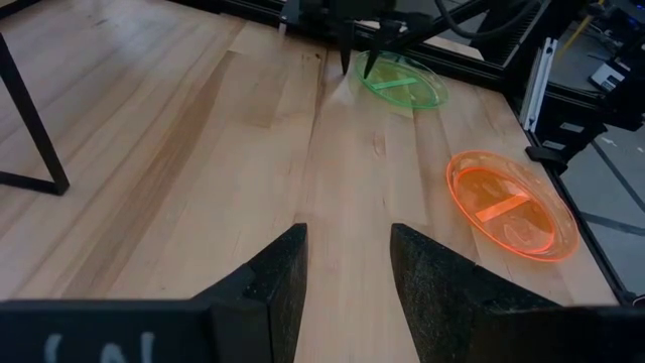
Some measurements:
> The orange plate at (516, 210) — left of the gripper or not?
Nope
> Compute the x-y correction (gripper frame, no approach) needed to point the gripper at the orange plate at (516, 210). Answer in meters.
0.213 to the right and 0.102 down
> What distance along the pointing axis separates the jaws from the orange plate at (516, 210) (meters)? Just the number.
0.250
